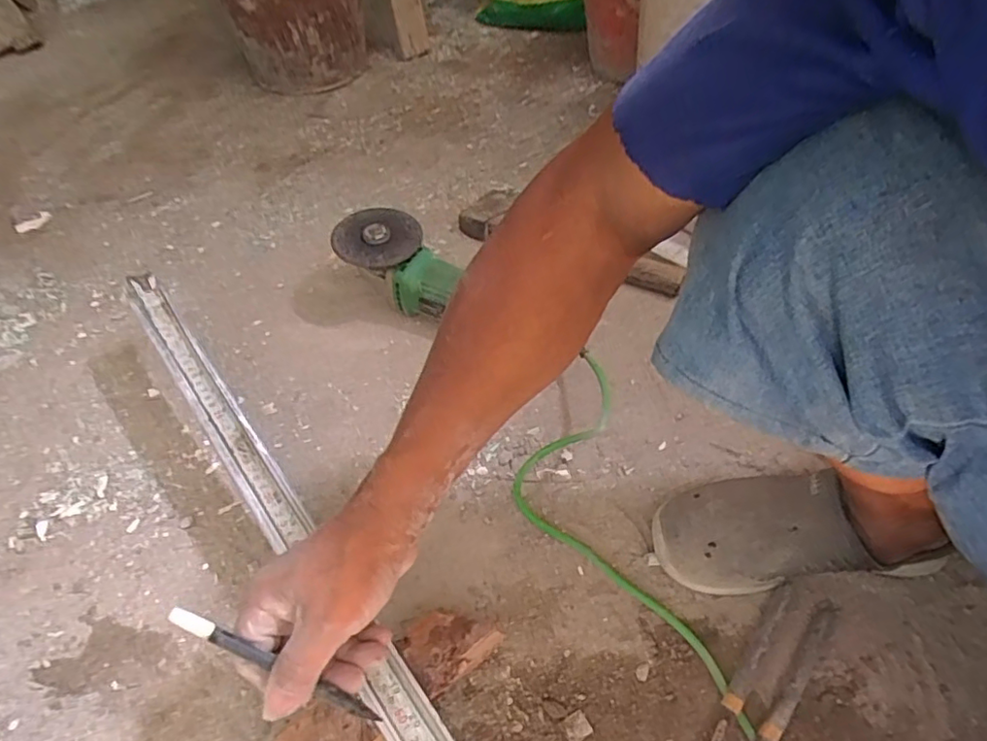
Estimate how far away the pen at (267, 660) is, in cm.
34.4
